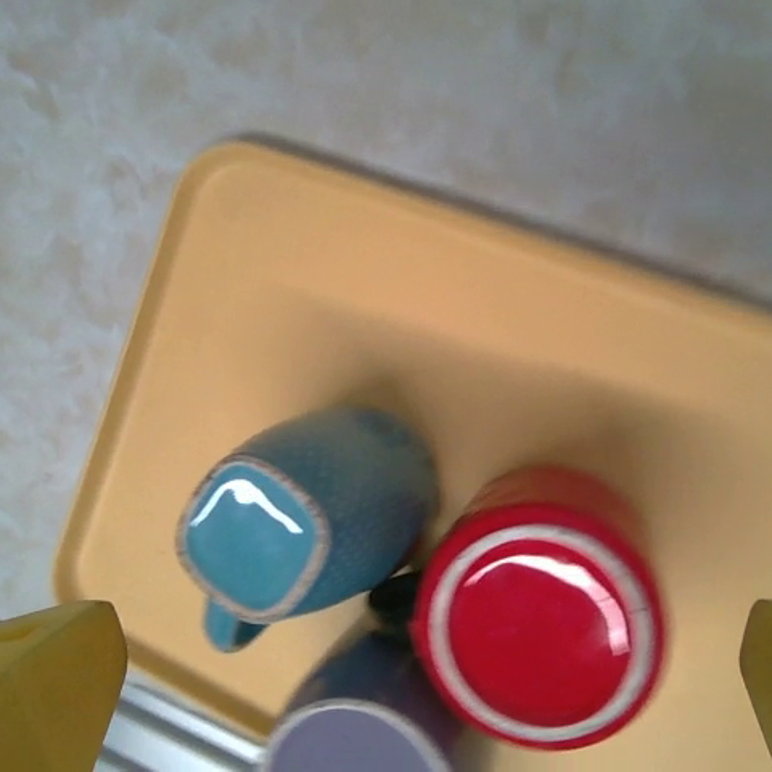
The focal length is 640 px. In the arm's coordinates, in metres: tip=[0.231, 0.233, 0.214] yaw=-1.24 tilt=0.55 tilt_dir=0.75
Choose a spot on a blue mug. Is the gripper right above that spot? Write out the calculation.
Blue mug: at (317, 507)
Going straight down, the gripper lands at: (518, 518)
Error right in the picture: about -0.061 m
Error up in the picture: about 0.005 m
Picture right, in the arm's axes = (cos(yaw), sin(yaw)) = (cos(-1.24), sin(-1.24)) = (0.325, -0.946)
Picture up, in the arm's axes = (-sin(yaw), cos(yaw)) = (0.946, 0.325)
Move = error right * picture right + error up * picture up = -0.061 * (0.325, -0.946) + 0.005 * (0.946, 0.325) = (-0.015, 0.059) m
Goal = tip + move = (0.231, 0.233) + (-0.015, 0.059) = (0.216, 0.292) m
Distance to move = sqrt((-0.015)^2 + 0.059^2) = 0.061 m
Lined up (within 0.02 m)? 0.061 >= 0.02, so no
